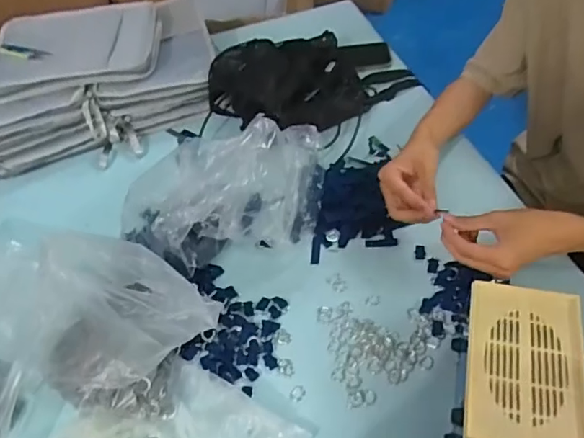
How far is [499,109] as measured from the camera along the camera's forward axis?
1910 millimetres

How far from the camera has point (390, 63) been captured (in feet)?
3.315

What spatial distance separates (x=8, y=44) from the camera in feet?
3.212

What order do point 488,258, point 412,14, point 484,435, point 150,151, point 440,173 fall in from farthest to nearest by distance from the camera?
point 412,14, point 150,151, point 440,173, point 488,258, point 484,435

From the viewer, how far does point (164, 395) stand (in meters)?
0.640

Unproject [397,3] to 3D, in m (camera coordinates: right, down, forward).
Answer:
(0.419, -0.857, 2.118)

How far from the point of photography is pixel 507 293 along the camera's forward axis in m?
0.575

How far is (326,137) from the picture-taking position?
91.0 centimetres

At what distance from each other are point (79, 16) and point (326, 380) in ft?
2.727

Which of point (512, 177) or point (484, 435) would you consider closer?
point (484, 435)

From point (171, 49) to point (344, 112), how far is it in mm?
342

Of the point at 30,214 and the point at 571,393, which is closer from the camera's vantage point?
the point at 571,393

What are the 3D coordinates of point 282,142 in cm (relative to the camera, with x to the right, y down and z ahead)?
(-1.5, -11.6, 81.2)

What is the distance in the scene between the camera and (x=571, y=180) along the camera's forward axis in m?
0.926

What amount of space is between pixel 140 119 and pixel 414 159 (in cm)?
51.4

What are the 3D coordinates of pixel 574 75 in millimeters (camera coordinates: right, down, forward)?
(427, -217, 805)

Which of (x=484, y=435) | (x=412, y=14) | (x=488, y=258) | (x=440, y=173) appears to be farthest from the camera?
(x=412, y=14)

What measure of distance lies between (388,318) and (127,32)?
70.4 cm

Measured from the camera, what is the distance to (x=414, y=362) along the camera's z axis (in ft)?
2.165

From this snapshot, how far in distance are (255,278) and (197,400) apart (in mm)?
191

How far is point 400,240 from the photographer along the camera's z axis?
77.0cm

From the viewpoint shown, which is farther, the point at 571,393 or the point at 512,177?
the point at 512,177

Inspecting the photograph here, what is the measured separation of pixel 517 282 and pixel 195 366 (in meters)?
0.450
